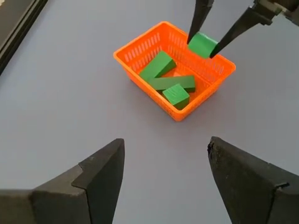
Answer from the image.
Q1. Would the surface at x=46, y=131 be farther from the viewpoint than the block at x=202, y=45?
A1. yes

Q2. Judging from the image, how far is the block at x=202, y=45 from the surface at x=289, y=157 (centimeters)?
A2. approximately 19.0 centimeters

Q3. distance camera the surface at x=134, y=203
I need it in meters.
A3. approximately 0.261 meters

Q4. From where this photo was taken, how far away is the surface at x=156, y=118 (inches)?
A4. approximately 12.6 inches

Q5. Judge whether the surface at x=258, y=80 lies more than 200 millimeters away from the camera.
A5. yes

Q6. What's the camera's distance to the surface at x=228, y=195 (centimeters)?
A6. approximately 8.4 centimeters

